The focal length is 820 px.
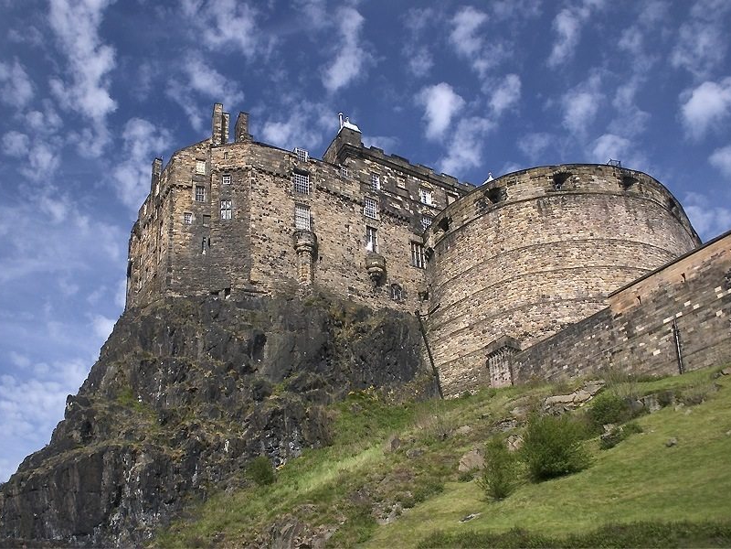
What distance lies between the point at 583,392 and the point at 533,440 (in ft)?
22.7

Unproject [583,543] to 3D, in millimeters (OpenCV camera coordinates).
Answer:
(4014, 4940, 15146)

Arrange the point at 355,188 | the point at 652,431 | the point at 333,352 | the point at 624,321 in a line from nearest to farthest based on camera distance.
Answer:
the point at 652,431 → the point at 624,321 → the point at 333,352 → the point at 355,188

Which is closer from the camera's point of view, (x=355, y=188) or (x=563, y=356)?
(x=563, y=356)

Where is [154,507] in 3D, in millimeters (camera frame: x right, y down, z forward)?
(-7716, 8518, 29979)

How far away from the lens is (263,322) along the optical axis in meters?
37.8

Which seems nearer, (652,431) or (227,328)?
(652,431)

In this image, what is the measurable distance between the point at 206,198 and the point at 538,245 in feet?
55.1

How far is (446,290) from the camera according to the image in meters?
43.9

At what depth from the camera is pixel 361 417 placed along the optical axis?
116 ft

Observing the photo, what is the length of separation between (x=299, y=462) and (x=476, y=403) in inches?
299

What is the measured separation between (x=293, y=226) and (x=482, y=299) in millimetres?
10271

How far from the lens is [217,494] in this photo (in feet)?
101

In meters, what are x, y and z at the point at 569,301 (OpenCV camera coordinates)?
(9.62, 1.27, 38.74)

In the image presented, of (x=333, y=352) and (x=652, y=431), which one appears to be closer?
(x=652, y=431)

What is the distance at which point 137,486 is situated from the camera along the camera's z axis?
3025 cm

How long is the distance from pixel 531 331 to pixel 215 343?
14538 mm

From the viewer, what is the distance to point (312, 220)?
42914mm

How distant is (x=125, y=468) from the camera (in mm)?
30593

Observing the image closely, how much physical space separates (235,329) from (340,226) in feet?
31.5

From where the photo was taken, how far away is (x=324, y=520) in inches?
922

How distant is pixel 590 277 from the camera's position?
39.2 meters

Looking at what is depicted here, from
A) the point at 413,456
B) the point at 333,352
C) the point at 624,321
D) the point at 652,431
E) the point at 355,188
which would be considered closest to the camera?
the point at 652,431
